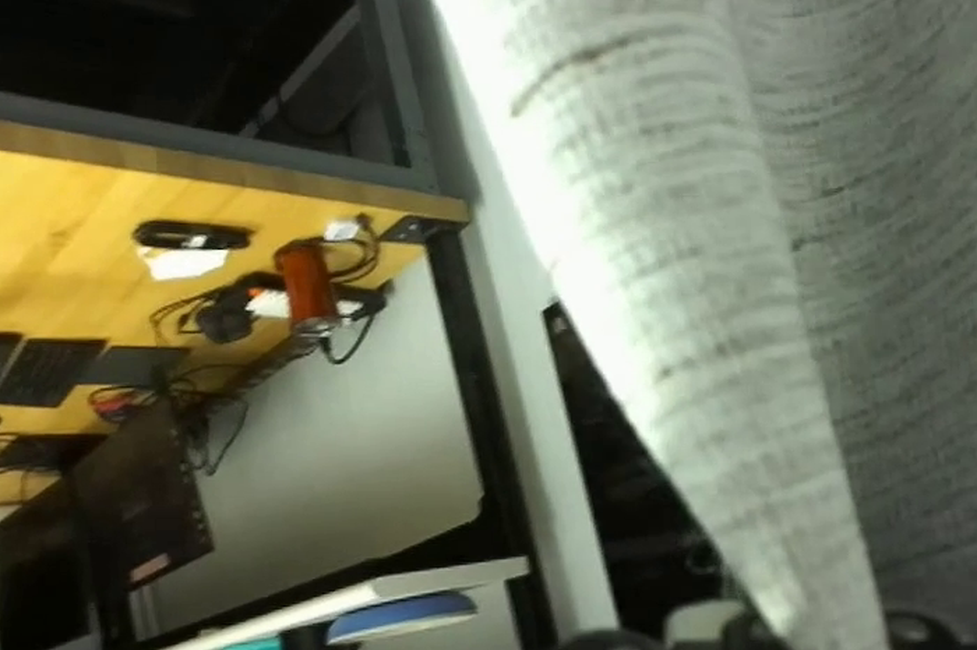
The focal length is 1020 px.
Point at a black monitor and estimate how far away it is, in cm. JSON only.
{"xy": [38, 547], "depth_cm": 275.7}
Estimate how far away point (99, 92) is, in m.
1.87
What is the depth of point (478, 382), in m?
2.05
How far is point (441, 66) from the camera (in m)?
2.10
